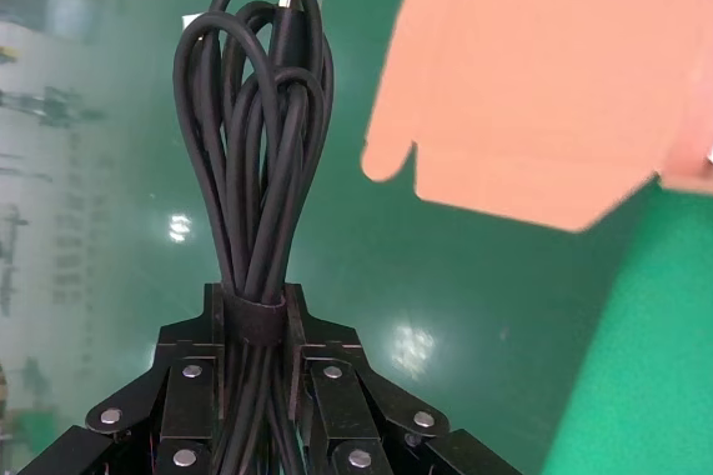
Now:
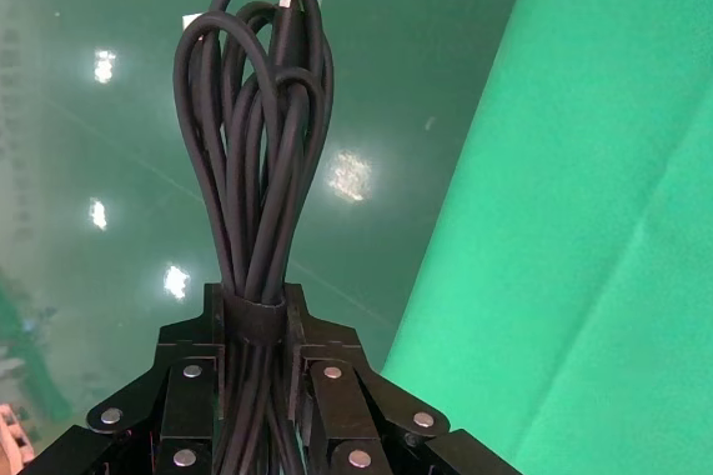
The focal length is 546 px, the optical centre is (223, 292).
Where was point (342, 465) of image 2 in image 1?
on the gripper
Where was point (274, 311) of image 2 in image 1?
on the gripper
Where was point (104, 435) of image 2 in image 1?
on the gripper
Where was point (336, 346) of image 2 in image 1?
on the gripper
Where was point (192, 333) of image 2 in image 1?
on the gripper
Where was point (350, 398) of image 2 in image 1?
on the gripper
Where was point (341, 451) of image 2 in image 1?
on the gripper
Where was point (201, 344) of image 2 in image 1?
on the gripper
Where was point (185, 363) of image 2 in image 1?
on the gripper
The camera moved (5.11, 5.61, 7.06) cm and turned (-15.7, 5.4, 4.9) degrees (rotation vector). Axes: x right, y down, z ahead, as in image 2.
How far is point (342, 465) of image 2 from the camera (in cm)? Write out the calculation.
In image 1: it moves with the camera, so can't triangulate
Depth ≈ 9.3 cm
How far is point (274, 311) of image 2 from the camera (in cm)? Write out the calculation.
In image 1: it moves with the camera, so can't triangulate
Depth ≈ 15.0 cm
